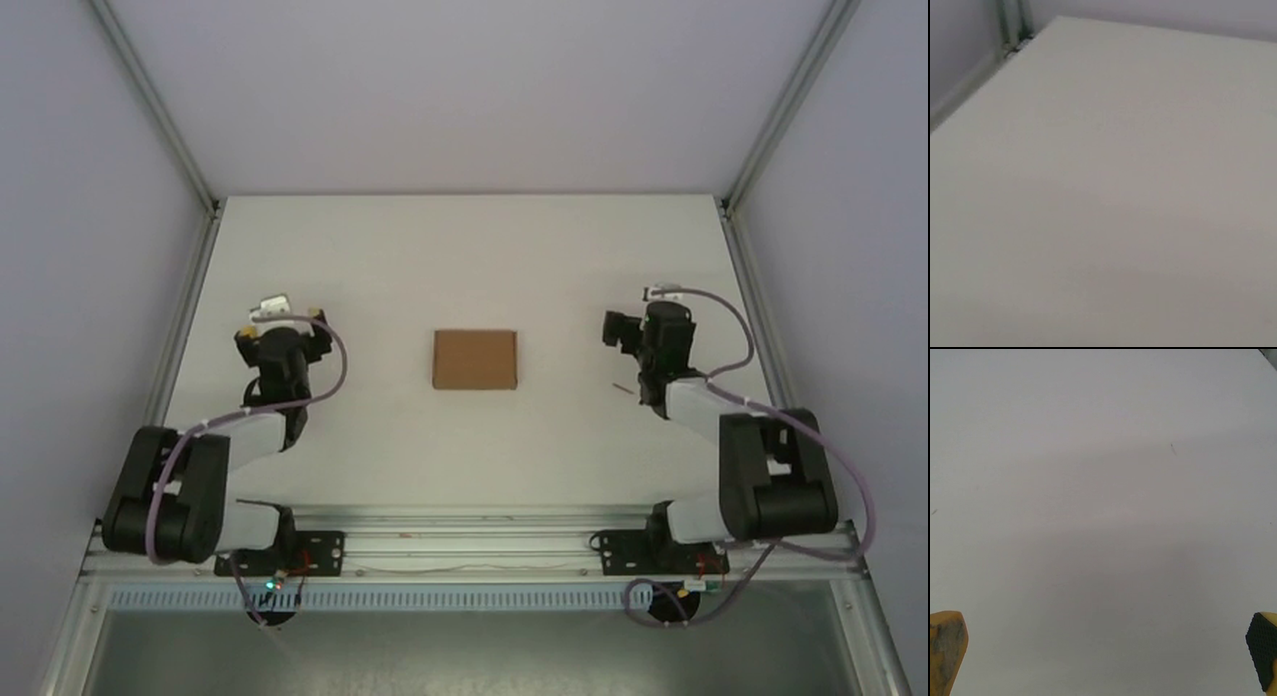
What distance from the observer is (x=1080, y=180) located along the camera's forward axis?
12.15 inches

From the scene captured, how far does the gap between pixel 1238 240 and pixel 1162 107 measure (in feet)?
0.453

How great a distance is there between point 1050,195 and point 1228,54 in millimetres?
218

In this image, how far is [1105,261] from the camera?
257mm

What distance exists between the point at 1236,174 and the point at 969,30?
28.8 cm

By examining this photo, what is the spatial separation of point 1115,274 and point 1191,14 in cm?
29.5

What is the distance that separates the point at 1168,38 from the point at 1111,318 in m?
0.299

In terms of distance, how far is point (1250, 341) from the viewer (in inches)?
8.47

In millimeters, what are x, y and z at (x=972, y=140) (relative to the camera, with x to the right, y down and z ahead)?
(-90, -22, 349)

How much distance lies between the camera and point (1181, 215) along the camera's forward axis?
28.0 cm

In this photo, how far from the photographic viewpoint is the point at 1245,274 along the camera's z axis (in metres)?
0.244

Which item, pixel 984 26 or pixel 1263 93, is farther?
pixel 984 26

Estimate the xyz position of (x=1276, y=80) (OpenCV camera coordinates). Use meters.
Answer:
(0.136, -0.072, 0.386)

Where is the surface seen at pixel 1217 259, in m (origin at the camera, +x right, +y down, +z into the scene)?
(0.060, 0.045, 0.253)

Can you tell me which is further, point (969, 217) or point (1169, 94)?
point (1169, 94)

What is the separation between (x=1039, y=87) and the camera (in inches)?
15.70

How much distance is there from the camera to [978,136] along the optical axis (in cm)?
35.3

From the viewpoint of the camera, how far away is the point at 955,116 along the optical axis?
0.373 metres

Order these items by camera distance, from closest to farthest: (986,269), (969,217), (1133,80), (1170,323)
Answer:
1. (1170,323)
2. (986,269)
3. (969,217)
4. (1133,80)

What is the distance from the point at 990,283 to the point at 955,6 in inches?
11.02

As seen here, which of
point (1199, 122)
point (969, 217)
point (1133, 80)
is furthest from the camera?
point (1133, 80)

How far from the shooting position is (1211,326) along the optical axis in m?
0.223

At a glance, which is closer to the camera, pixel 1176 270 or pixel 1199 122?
pixel 1176 270
